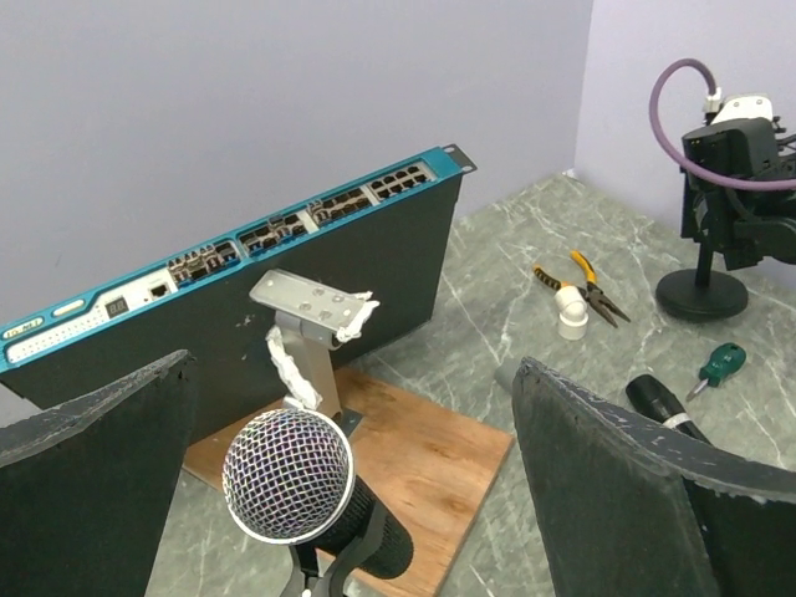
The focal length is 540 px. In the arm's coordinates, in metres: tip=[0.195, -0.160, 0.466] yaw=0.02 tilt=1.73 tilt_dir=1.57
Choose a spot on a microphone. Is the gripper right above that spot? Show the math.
Microphone: at (299, 498)
Going straight down, the gripper lands: below the picture
Offset right in the picture ≈ -0.031 m
Offset up in the picture ≈ 0.001 m
Picture right, in the arm's axes = (cos(yaw), sin(yaw)) = (cos(0.02), sin(0.02)) = (1.000, 0.020)
Picture up, in the arm's axes = (-sin(yaw), cos(yaw)) = (-0.020, 1.000)
Move = offset right × picture right + offset up × picture up = -0.031 × (1.000, 0.020) + 0.001 × (-0.020, 1.000) = (-0.031, 0.000) m
New position = tip + move = (0.195, -0.160) + (-0.031, 0.000) = (0.164, -0.160) m
Distance to move = √((-0.031)² + 0.000²) = 0.031 m
Lined up (within 0.02 m)? 0.031 ≥ 0.02, so no
